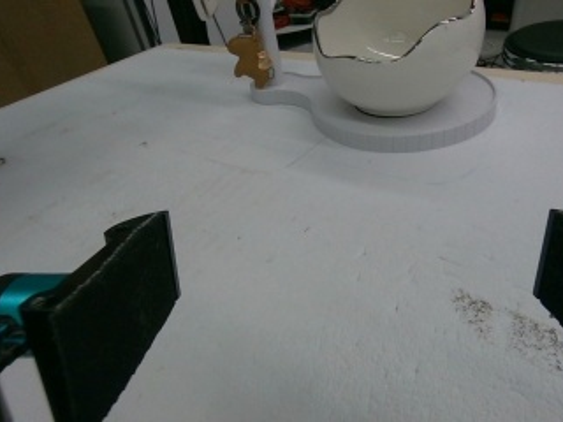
**In terms of distance to the camera, which is greater: pixel (x=541, y=225) or pixel (x=349, y=30)?**
pixel (x=349, y=30)

**Measure how far pixel (x=241, y=215) and pixel (x=482, y=299) are from each other.**
16.1 cm

**Of pixel (x=50, y=113) and pixel (x=21, y=71), which sits deeper in the scene?**
pixel (x=21, y=71)

**Tell me the distance from the viewpoint to pixel (x=335, y=81).**
30.3 cm

**Between pixel (x=482, y=299) and pixel (x=241, y=215), which is nearer the lens?**
pixel (x=482, y=299)

